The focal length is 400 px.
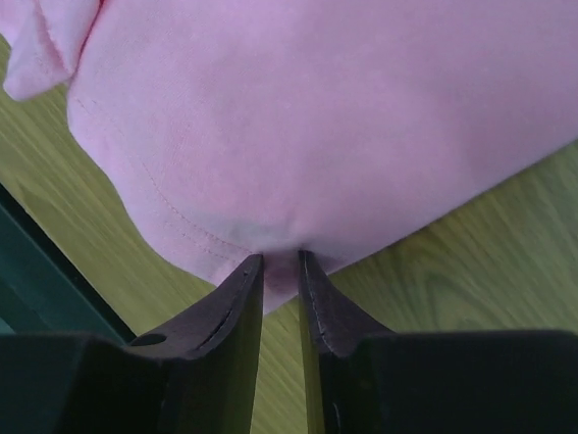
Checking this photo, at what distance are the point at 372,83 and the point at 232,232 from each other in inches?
2.74

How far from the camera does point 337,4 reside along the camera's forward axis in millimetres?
99

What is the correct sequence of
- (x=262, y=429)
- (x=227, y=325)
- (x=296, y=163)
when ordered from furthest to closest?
(x=262, y=429) → (x=296, y=163) → (x=227, y=325)

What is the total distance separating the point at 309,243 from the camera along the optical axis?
0.14 metres

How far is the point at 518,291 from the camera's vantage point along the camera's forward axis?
0.12 m

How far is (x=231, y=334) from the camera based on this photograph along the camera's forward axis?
77 millimetres

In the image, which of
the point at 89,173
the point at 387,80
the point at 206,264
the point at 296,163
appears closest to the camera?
the point at 387,80

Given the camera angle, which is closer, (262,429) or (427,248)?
(427,248)

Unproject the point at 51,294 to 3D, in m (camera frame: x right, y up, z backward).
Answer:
(-0.154, -0.050, -0.262)

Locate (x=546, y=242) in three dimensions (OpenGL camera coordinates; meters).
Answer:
(0.073, -0.007, -0.112)

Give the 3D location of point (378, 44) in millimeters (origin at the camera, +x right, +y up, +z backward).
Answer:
(23, 44, -100)

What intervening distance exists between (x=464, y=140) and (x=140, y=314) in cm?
19.6

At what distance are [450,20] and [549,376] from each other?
0.09 meters

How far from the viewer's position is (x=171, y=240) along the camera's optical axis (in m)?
0.15

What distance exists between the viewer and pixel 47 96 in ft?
0.54

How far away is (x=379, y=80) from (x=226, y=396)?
0.272 feet

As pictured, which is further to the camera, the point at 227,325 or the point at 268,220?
the point at 268,220

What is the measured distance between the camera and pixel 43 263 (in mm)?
246

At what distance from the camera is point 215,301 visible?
98 millimetres

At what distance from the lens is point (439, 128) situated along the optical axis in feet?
0.34

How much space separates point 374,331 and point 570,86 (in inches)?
2.79

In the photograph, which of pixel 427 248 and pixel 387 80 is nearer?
pixel 387 80

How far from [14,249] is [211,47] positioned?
211 mm
